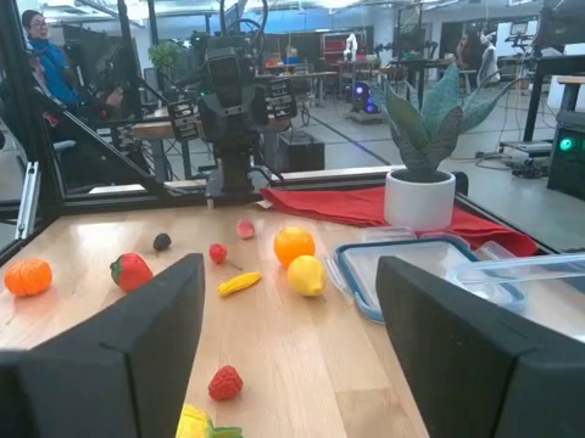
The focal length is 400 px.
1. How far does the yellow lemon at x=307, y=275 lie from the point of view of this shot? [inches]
16.9
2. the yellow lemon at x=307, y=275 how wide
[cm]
4.1
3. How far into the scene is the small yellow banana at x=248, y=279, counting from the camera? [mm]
473
